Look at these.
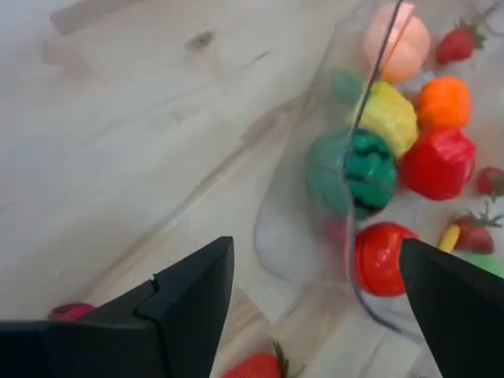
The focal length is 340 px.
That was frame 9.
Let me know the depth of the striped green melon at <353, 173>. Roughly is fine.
20 centimeters

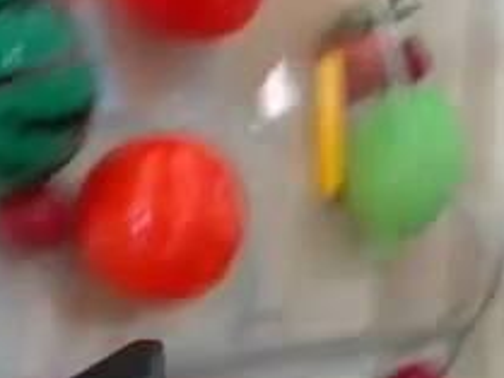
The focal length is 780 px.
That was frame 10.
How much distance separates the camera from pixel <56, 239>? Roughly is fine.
24 centimeters

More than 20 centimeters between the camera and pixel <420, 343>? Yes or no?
yes

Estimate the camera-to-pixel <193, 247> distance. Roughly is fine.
24 centimeters

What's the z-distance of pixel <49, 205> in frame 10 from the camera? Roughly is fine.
24 centimeters

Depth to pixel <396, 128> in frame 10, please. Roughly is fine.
32 centimeters

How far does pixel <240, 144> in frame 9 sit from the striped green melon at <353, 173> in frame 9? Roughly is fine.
8 centimeters

